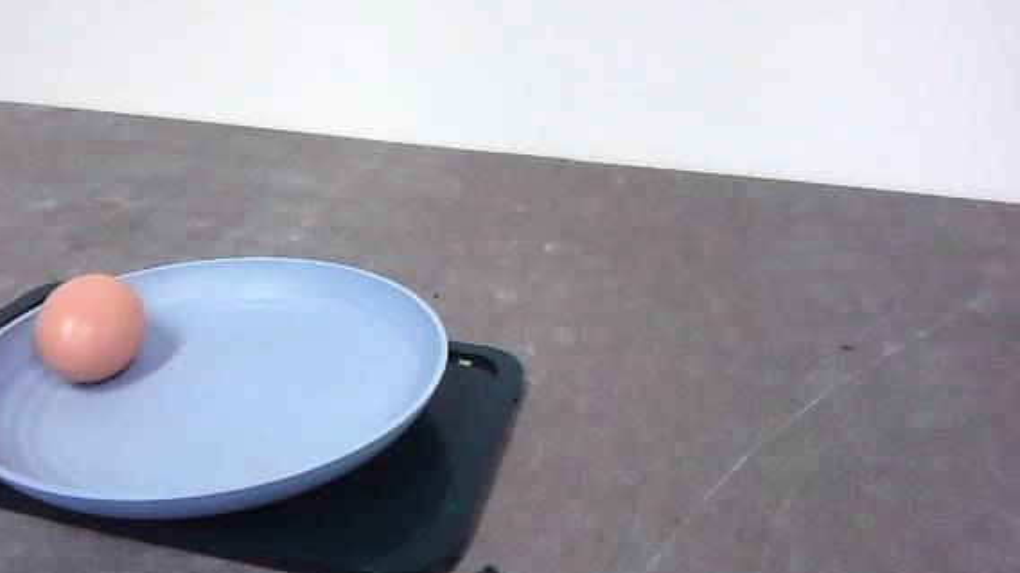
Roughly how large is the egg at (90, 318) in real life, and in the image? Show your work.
Real span ≈ 4.9 cm
Edges: (90, 275), (90, 381)
Apparent span = 381 − 275 = 106 px
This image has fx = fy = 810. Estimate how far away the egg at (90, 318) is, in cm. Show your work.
Distance from the camera = focal length × real span / apparent span = 810 × 4.9 / 106 = 37.4 cm
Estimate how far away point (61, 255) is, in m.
0.490
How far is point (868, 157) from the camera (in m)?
0.651
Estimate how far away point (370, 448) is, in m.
0.289
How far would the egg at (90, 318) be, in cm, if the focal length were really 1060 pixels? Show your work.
Distance from the camera = focal length × real span / apparent span = 1060 × 4.9 / 106 = 49.0 cm
